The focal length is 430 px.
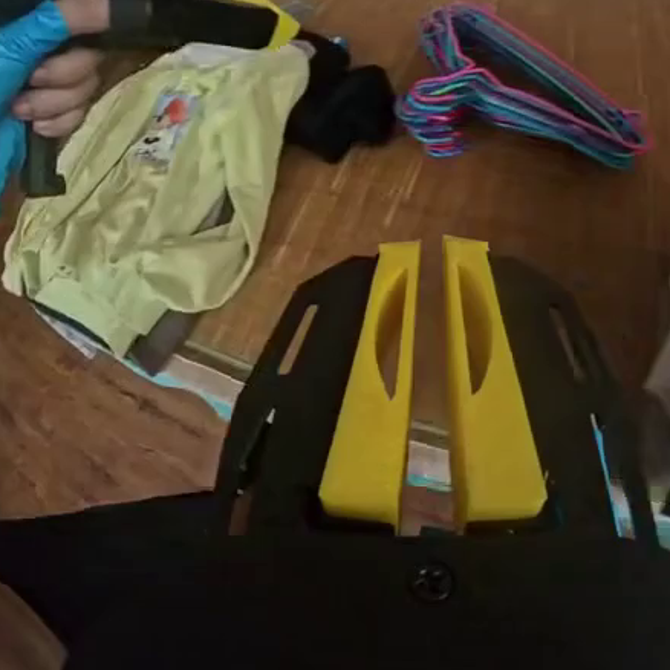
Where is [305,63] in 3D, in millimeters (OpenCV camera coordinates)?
(-93, -604, 850)

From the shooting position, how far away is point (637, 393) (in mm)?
494

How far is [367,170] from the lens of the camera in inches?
30.69

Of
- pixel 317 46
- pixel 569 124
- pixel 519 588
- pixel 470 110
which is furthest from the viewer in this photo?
pixel 317 46

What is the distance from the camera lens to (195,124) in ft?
3.104

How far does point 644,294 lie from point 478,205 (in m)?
0.316

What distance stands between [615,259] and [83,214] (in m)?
1.116

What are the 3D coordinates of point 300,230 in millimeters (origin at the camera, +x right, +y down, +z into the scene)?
(-67, -190, 776)

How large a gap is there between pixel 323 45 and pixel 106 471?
1.661 meters

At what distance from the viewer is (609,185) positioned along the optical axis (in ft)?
1.979

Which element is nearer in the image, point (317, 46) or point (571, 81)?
point (571, 81)

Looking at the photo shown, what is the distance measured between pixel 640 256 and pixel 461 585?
69.5cm

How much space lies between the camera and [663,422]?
0.427 m

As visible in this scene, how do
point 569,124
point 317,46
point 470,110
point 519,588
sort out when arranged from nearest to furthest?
point 519,588 < point 569,124 < point 470,110 < point 317,46

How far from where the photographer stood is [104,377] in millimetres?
1777

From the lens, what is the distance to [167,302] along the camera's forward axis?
2.357 ft

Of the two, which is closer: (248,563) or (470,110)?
(248,563)

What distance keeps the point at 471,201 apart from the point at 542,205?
0.405 feet

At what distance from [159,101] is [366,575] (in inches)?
50.62

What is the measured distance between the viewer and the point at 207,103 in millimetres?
960

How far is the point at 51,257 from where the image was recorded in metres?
0.925

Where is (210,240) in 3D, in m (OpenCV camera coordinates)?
(-0.220, -0.155, 0.726)

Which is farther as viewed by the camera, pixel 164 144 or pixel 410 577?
pixel 164 144
